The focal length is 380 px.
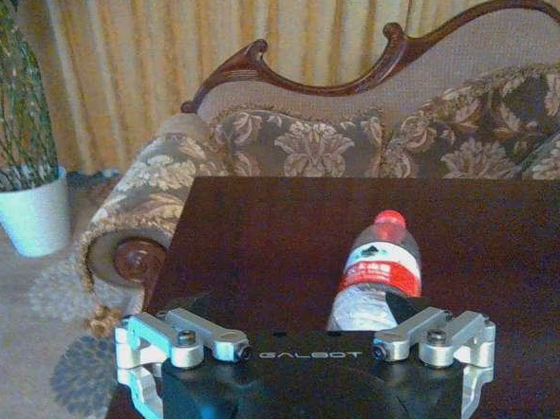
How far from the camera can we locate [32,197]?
155.5 cm

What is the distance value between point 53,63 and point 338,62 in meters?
1.56

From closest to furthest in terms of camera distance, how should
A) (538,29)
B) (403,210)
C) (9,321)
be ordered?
(403,210) → (9,321) → (538,29)

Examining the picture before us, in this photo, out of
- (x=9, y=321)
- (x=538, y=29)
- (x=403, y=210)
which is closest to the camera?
(x=403, y=210)

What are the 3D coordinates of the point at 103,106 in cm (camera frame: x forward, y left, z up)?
(214.6, 101.5, 59.5)

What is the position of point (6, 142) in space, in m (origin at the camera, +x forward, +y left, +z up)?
(1.613, 1.192, 0.292)

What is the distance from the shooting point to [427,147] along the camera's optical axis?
1466 mm

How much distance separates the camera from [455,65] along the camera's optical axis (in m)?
1.58

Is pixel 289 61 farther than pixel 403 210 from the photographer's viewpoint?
Yes

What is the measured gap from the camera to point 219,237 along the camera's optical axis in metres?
0.43

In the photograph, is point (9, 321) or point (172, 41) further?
point (172, 41)

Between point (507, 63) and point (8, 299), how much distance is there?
2.24 meters

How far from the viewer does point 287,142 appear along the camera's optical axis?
145.5 centimetres

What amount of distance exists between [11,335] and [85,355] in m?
0.31

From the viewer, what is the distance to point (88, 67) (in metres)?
2.05

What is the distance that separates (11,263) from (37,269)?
146mm

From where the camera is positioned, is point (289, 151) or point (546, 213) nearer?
point (546, 213)

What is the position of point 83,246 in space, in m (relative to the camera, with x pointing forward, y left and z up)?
(0.876, 0.464, -0.088)

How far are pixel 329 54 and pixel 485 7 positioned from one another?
78.8 centimetres

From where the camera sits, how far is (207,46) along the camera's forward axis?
204.4 centimetres

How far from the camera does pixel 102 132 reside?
7.298 feet

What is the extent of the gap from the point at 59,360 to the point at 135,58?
62.09 inches

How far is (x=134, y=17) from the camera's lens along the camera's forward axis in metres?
1.96
